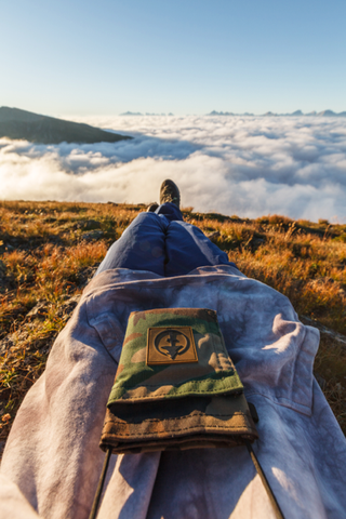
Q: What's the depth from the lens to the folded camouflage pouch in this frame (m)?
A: ~0.286 m.
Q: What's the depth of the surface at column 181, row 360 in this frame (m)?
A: ~0.305 m.
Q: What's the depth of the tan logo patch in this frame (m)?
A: ~0.320 m.
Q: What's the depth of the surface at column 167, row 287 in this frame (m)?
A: ~0.445 m.
